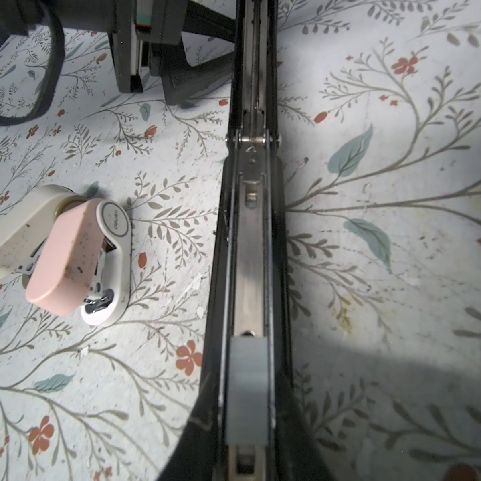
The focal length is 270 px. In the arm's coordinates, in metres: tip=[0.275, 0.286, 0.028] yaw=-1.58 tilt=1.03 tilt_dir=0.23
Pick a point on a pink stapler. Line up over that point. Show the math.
Pink stapler: at (81, 276)
Spot straight below the gripper: (244, 388)
Error right in the picture ≈ -0.077 m
Error up in the picture ≈ 0.044 m
Picture right, in the arm's axes = (cos(yaw), sin(yaw)) = (cos(-1.58), sin(-1.58)) = (-0.009, -1.000)
Picture up, in the arm's axes = (-sin(yaw), cos(yaw)) = (1.000, -0.009)
Move = error right · picture right + error up · picture up = -0.077 · (-0.009, -1.000) + 0.044 · (1.000, -0.009) = (0.045, 0.077) m
Target = tip + move = (0.275, 0.286) + (0.045, 0.077) = (0.320, 0.363) m
Distance to move = √(0.045² + 0.077²) = 0.089 m
Lined up to begin with (within 0.02 m)? 0.089 ≥ 0.02, so no
